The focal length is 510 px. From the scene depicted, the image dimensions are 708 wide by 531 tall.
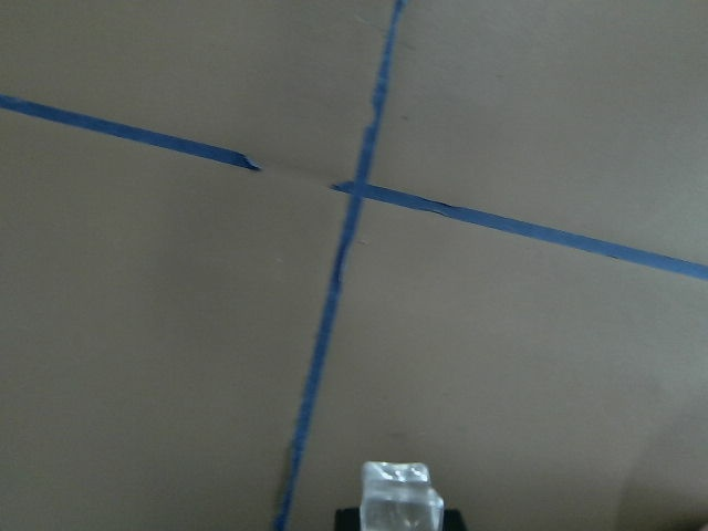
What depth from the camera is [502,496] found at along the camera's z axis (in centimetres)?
38.0

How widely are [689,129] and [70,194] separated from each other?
17.86 inches

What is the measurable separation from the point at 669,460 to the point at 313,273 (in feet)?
0.973

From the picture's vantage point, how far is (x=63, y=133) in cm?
37.8

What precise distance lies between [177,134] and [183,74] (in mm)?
44

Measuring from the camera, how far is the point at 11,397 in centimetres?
38.8

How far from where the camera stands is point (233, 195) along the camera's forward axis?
37.6 cm

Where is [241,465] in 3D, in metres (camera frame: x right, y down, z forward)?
(-0.085, 0.151, 0.385)

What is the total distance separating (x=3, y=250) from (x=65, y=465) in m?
0.169

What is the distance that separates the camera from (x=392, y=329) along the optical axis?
1.237ft

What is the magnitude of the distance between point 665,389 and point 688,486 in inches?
2.94

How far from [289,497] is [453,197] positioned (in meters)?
0.255

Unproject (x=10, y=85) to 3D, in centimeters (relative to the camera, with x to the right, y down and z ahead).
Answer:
(-25.6, -13.2, 37.8)

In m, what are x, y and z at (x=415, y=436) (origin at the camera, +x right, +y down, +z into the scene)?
(0.045, 0.128, 0.380)

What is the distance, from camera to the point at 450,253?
14.71 inches

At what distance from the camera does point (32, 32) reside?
37.6 centimetres

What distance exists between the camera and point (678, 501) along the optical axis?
0.376 metres

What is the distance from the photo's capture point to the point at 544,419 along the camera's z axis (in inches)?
14.84
